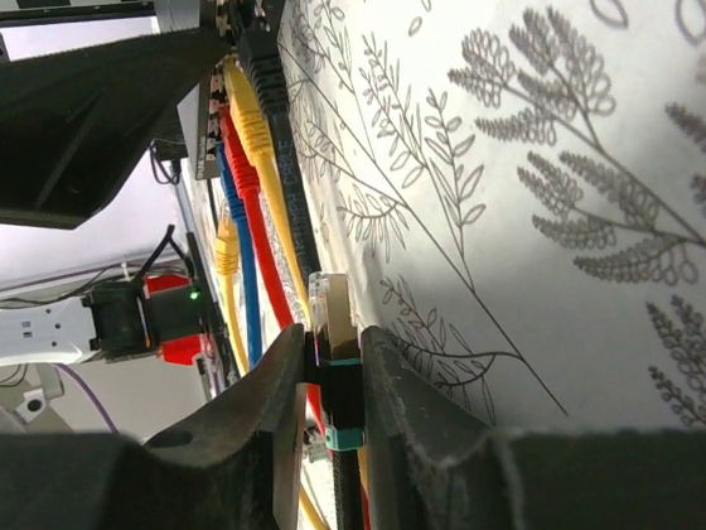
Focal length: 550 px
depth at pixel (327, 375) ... 13.5 centimeters
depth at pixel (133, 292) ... 60.8 centimeters
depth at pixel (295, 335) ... 12.8 centimeters
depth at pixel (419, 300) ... 12.2 centimeters
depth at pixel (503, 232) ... 8.7 centimeters
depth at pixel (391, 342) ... 12.1 centimeters
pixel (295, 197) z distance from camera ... 15.9 centimeters
